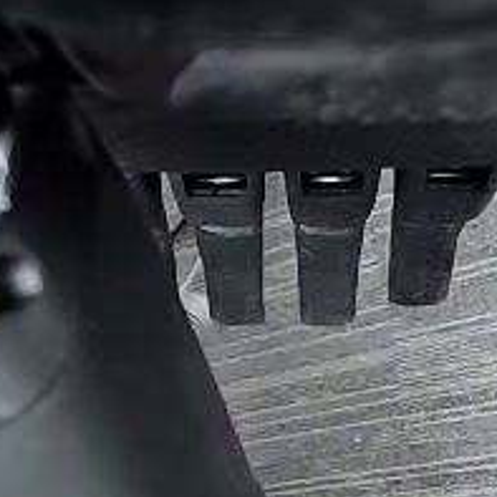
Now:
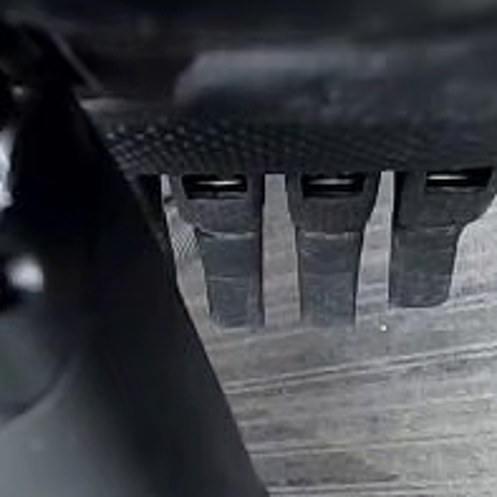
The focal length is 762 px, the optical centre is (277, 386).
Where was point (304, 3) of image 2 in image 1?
on the gripper
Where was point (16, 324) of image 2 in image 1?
on the gripper
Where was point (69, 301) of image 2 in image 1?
on the gripper
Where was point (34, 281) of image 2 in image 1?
on the gripper
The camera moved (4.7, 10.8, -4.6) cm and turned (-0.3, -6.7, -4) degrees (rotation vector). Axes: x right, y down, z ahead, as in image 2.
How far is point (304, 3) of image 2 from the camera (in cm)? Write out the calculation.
Match in image 1: it moves with the camera, so can't triangulate
Estimated depth: about 4.8 cm
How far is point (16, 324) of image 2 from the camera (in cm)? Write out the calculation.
Match in image 1: it moves with the camera, so can't triangulate
Estimated depth: about 5.1 cm
